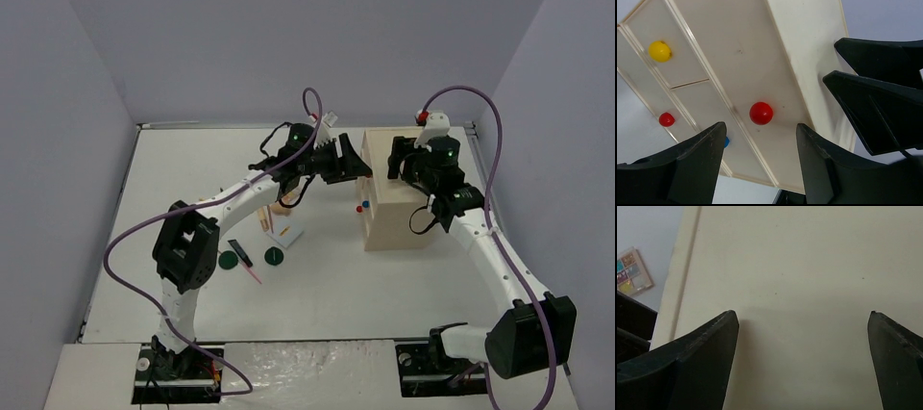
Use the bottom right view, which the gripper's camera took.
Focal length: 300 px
Question: how much further does the gripper need to advance to be level with the eyeshadow palette at (x=621, y=269)
1. 20.6 centimeters
2. 35.3 centimeters
Answer: 1

Question: left/right distance from the fingertips to the eyeshadow palette at (x=621, y=269)
1. 26.4 centimeters to the right
2. 26.4 centimeters to the left
Answer: 2

